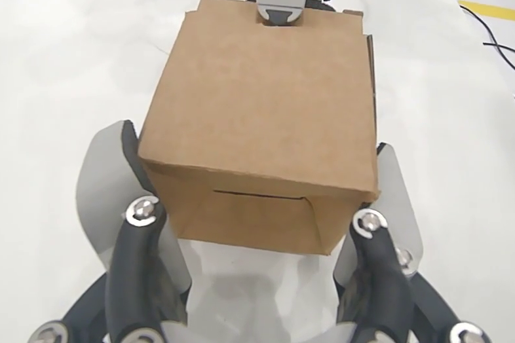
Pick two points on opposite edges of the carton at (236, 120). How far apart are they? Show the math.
True size ≈ 7.8 cm
Endpoints: (148, 109), (376, 139)
Size in the image = √((376 - 148)² + (139 - 109)²) = 230 px
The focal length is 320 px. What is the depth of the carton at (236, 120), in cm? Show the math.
Depth = focal length · true size / size in the image = 320 · 7.8 / 230 = 10.9 cm
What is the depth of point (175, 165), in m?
0.097
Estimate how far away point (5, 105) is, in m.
0.190
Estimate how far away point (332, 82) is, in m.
0.118
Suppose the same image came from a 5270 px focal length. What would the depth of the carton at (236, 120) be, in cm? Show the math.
Depth = focal length · true size / size in the image = 5270 · 7.8 / 230 = 178.7 cm
